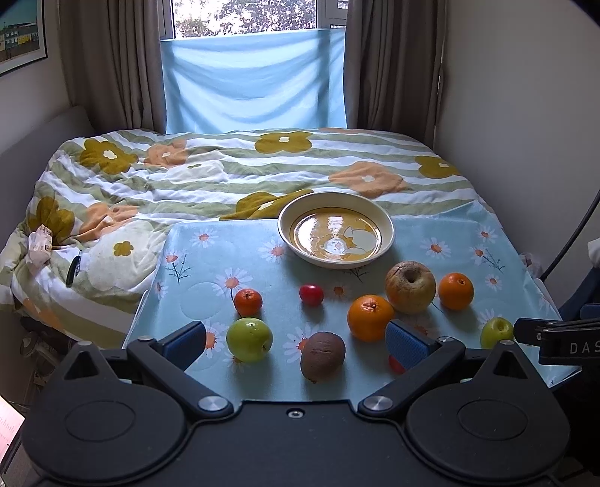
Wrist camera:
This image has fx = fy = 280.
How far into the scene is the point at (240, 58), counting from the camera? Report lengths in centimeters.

The point at (240, 58) sits about 129.0 cm away.

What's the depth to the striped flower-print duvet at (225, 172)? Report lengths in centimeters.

104.9 cm, roughly.

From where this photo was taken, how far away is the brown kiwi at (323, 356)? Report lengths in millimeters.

I'd estimate 296 mm.

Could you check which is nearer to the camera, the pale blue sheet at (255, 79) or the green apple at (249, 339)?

The green apple is closer.

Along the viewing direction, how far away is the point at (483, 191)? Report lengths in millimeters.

I'd estimate 1058 mm.

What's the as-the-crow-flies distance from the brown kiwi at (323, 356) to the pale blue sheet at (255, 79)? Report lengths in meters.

Just about 1.628 m.

